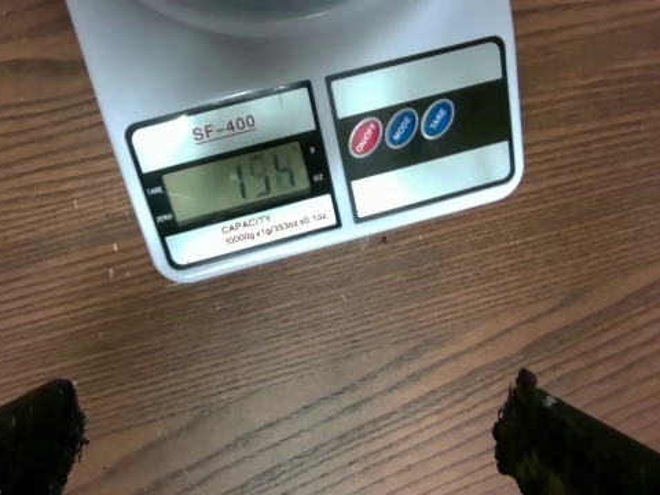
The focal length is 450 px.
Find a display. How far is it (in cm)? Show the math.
Pixel: (235, 183)
Endpoints: (170, 200), (305, 166)
Apparent span = sqrt((305 - 170)^2 + (200 - 166)^2) = 139 px
Actual span: about 5.1 cm
Distance = focal length * actual span / apparent span = 450 * 5.1 / 139 = 16.5 cm
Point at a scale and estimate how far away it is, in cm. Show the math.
Pixel: (312, 117)
Endpoints: (112, 141), (521, 141)
Apparent span = 521 - 112 = 409 px
Actual span: about 15.4 cm
Distance = focal length * actual span / apparent span = 450 * 15.4 / 409 = 16.9 cm
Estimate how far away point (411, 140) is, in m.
0.170
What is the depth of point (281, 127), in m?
0.162
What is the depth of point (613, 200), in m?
0.202
